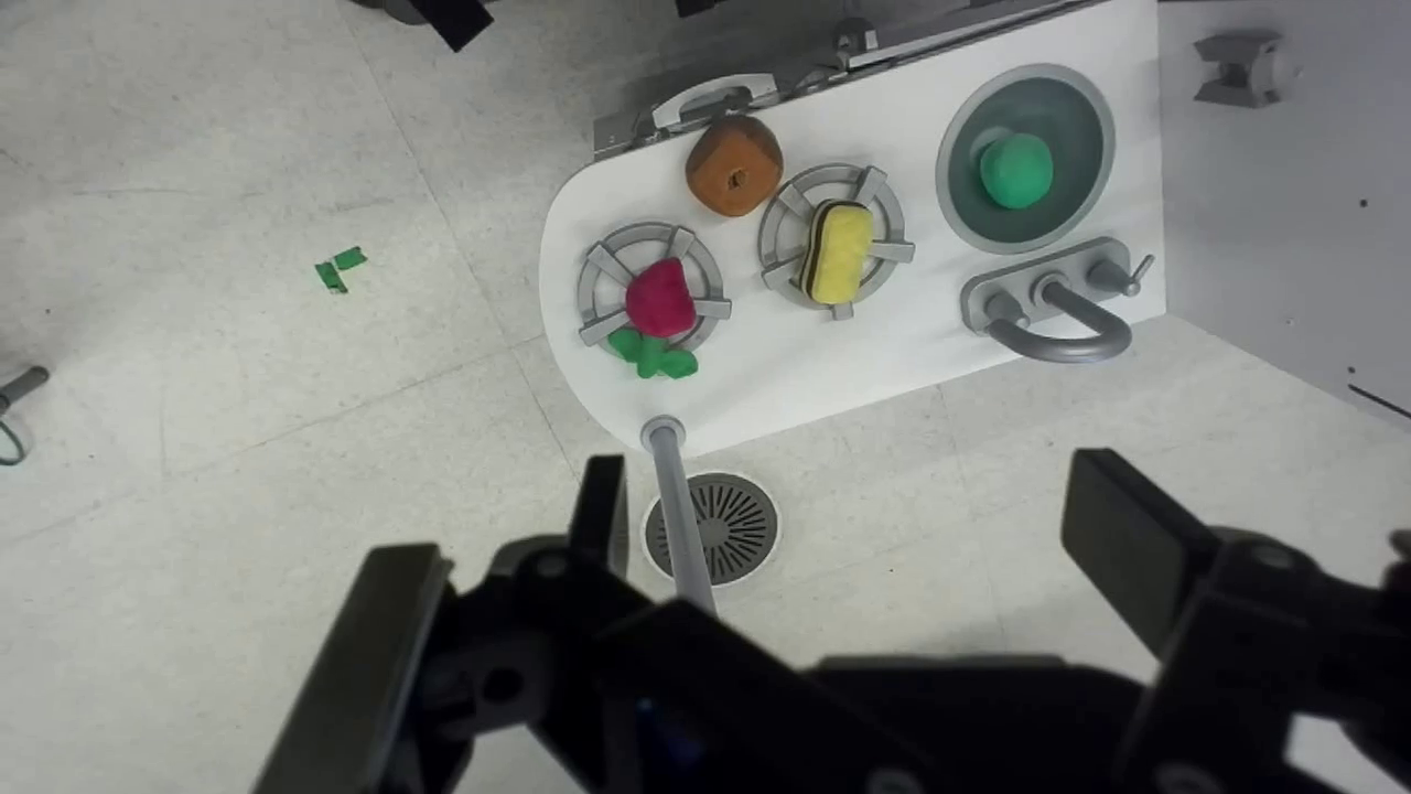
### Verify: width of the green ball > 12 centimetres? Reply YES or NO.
NO

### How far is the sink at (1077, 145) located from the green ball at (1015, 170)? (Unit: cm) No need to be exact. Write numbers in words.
six centimetres

